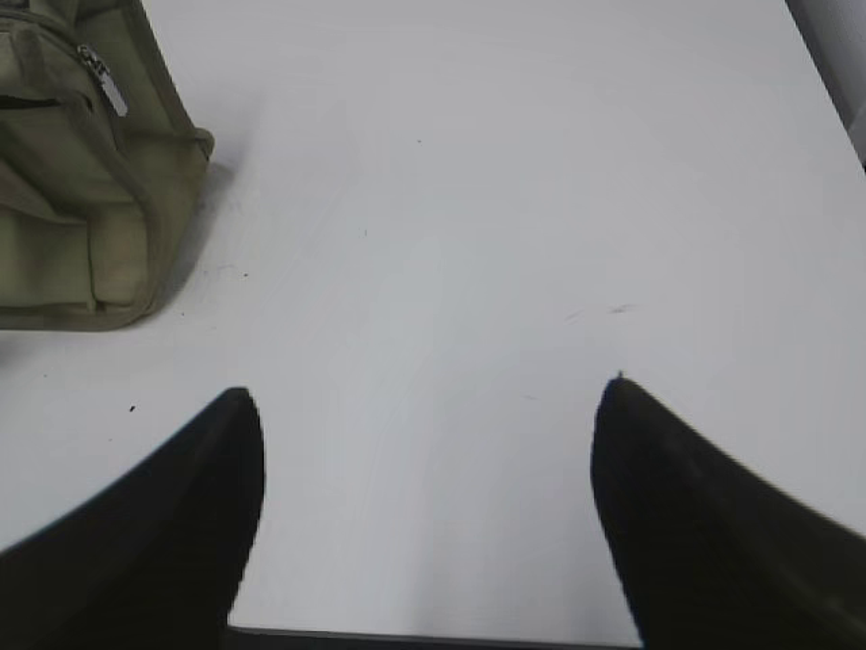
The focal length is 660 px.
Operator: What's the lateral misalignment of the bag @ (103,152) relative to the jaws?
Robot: 158 mm left
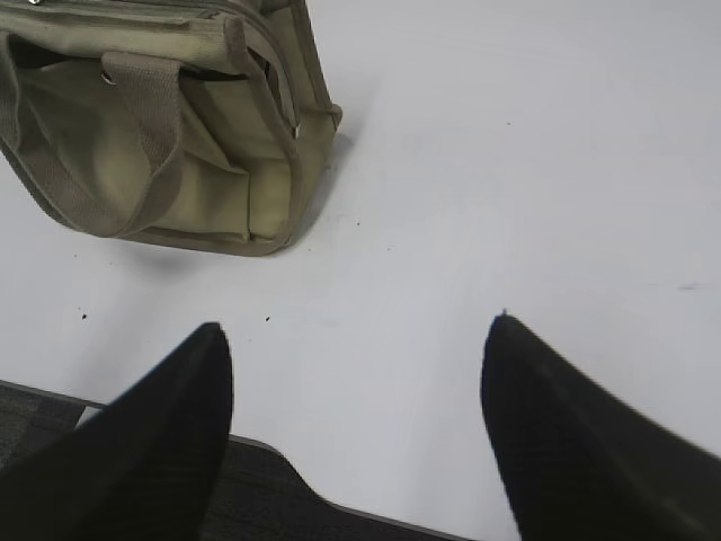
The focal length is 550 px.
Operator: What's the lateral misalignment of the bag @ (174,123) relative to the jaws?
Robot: 103 mm left
